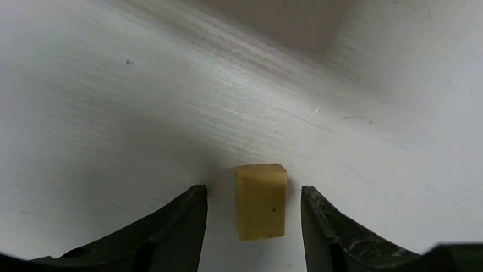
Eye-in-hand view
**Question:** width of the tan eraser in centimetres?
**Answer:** ~2.2 cm

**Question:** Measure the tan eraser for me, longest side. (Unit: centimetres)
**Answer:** ~3.3 cm

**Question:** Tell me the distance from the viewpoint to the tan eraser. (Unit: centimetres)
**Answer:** ~14.3 cm

